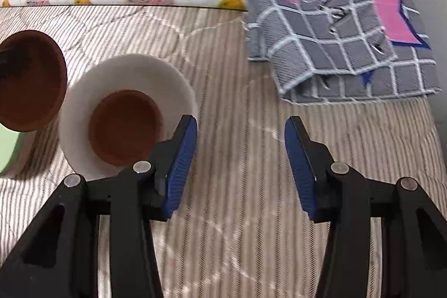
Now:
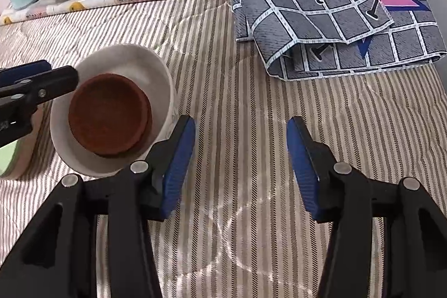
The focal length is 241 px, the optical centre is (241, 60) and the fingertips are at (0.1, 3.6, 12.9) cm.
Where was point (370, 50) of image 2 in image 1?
[372, 81]
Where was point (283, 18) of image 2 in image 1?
[302, 48]
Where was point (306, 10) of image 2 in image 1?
[320, 38]
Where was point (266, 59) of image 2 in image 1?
[281, 85]
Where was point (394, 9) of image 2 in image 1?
[398, 44]
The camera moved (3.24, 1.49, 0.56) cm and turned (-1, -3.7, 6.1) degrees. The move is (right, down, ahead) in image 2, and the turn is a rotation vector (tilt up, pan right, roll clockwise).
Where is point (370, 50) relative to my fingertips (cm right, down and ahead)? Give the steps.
Same point in image 1: (372, 81)
Lens distortion: too large to triangulate
Depth ≈ 25.1 cm
Right of the camera ≈ 15.0 cm
Down from the camera ≈ -1.1 cm
Offset = (right, down, depth) − fingertips = (15.0, -1.1, 25.1) − (0.1, 3.6, 12.9) = (14.9, -4.7, 12.2) cm
Between the fingers? no
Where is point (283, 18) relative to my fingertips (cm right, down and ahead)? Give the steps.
Same point in image 1: (302, 48)
Lens distortion: small
Corrected for the turn = (302, 48) rotated by (1, 3.7, -6.1) degrees = (317, 36)
Disparity in x = 317 − 283 = 34 px
Pixels from centre = 317 − 241 = 76 px
Depth = (focal length × move right − pixels from centre × move ahead) / disparity = (241 × 3.24 − 76 × 0.56) / 34 = (780.84 − 42.56) / 34 = 738.28 / 34 = 21.7 cm
Right of the camera = (x − centre x) × depth / focal length = (283 − 241) × 21.7 / 241 = 3.8 cm
Down from the camera = (y − centre y) × depth / focal length = (18 − 60) × 21.7 / 241 = -3.8 cm
Offset = (right, down, depth) − fingertips = (3.8, -3.8, 21.7) − (0.1, 3.6, 12.9) = (3.7, -7.4, 8.8) cm
Between the fingers? no
